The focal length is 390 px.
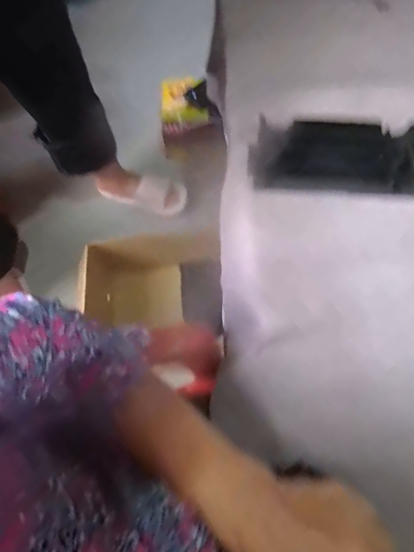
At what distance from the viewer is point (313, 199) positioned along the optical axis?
1.416 ft

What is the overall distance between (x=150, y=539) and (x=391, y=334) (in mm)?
278

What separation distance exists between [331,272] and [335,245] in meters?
0.030

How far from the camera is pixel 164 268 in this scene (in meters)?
0.968

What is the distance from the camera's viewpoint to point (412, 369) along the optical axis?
0.389 metres

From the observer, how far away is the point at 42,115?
0.687 meters

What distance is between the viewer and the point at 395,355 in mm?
396

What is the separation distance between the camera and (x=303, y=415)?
0.396 meters

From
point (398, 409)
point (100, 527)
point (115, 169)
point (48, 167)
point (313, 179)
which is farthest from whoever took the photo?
point (48, 167)

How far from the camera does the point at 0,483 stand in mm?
244

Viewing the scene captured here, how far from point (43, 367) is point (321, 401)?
25.7cm

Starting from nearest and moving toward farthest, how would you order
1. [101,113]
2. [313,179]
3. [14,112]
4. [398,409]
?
[398,409]
[313,179]
[101,113]
[14,112]

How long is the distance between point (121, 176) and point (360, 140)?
2.370ft

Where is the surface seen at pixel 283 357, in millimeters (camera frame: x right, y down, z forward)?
(79, 81, 405)

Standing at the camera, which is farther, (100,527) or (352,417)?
(352,417)

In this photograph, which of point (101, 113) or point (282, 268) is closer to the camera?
point (282, 268)

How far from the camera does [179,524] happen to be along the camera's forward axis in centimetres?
35.1

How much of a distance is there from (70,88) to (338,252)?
54.7cm

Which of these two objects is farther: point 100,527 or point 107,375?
point 107,375

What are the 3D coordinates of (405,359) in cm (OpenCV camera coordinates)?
(20.2, 8.2, 39.2)

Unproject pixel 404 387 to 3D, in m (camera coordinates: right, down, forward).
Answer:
(0.197, 0.108, 0.389)

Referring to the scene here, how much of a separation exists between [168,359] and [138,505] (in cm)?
13.1

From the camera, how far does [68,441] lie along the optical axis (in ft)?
1.064
